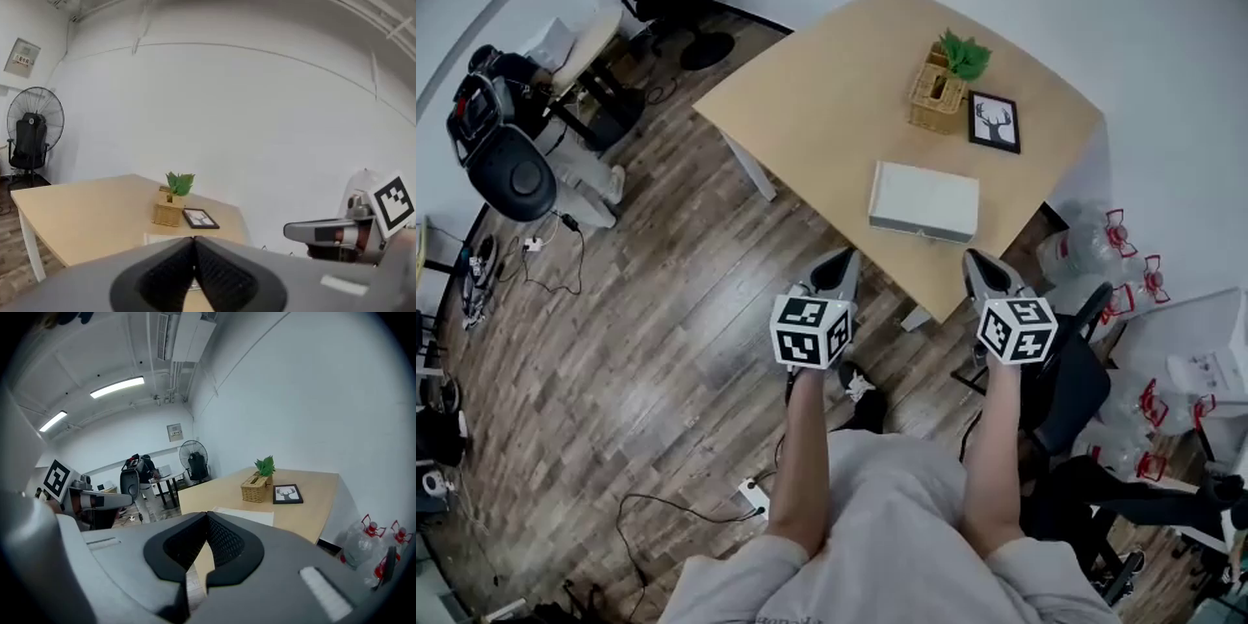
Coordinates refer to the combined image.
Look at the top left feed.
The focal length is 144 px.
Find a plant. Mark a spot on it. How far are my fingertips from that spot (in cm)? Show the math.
Where the fingertips would meet: pixel (198, 234), depth: about 11.0 cm
Plant: pixel (178, 182), depth: about 76.3 cm
Forward = object depth - fingertip depth = 76.3 - 11.0 = 65.3 cm
Right of the fingertips: about -6.0 cm
Down from the fingertips: about 2.3 cm
Distance = sqrt(forward^2 + right^2 + down^2) = sqrt(65.3^2 + (-6.0)^2 + 2.3^2) = 65.6 cm
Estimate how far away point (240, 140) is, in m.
1.077
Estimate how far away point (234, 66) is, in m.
1.054
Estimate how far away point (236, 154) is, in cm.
109.0
